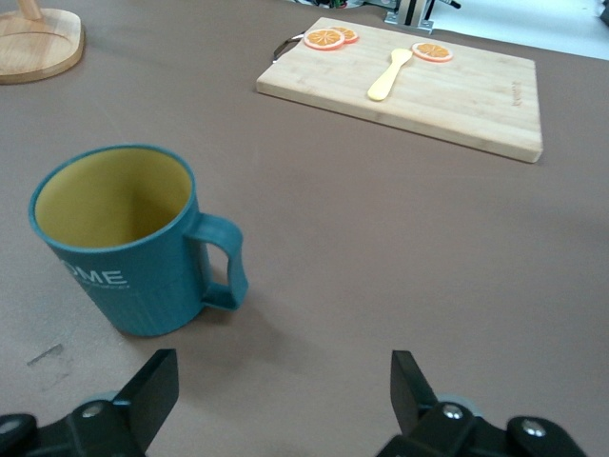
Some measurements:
1. Please work out how wide the cup at (115, 209) is. (Unit: cm) Format: JSON
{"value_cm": 8.0}
2. whats closer to the camera the cup at (115, 209) or the handle at (210, 228)
Format: JSON
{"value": "handle"}
3. Let me check the distance from the cup at (115, 209) to the handle at (210, 228). (Unit: cm) Format: JSON
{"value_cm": 8.5}
